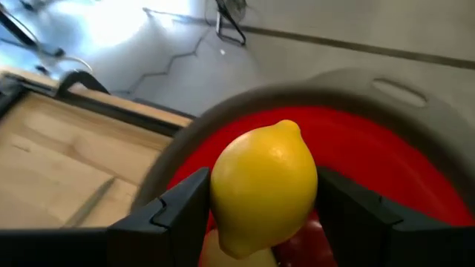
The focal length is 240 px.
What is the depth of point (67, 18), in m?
2.331
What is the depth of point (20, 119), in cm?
48.7
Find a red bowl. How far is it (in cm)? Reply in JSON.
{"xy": [393, 174], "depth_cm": 15.2}
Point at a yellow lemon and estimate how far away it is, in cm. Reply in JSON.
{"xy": [266, 185], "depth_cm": 8.2}
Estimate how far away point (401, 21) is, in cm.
173.6
